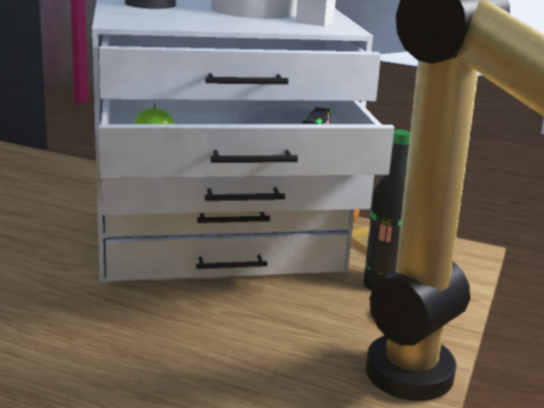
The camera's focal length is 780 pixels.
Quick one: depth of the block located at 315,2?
~1.36 m
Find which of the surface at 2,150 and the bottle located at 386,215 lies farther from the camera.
the surface at 2,150
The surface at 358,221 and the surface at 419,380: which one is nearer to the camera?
the surface at 419,380
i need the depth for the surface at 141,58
~1.18 m
